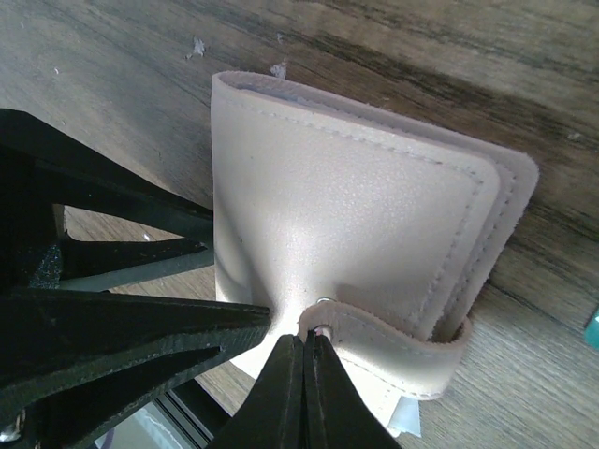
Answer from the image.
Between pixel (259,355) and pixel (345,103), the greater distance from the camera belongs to pixel (259,355).
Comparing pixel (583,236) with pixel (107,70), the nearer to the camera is pixel (583,236).
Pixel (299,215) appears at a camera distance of 0.091 meters.
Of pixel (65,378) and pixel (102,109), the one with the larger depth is pixel (102,109).
